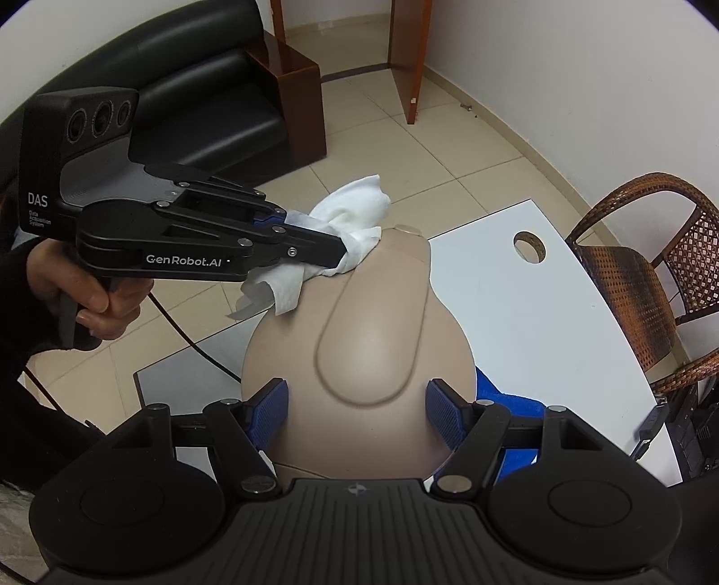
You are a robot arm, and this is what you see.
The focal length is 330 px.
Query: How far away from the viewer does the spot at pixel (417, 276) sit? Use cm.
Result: roughly 20.1 cm
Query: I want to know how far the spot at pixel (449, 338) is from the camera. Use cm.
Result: roughly 17.2 cm
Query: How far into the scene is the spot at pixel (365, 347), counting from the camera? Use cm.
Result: roughly 15.7 cm
